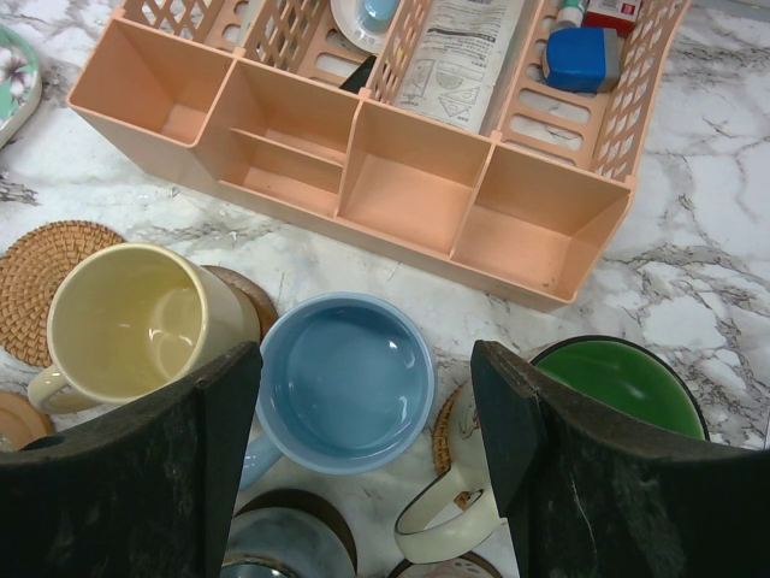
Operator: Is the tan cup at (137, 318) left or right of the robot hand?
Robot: left
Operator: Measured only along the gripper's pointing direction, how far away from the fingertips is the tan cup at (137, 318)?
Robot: approx. 10.1 centimetres
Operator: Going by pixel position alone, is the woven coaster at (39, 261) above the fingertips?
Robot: yes
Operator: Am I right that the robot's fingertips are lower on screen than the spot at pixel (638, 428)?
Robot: no
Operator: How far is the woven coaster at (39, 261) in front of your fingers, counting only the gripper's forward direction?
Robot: approx. 15.4 centimetres
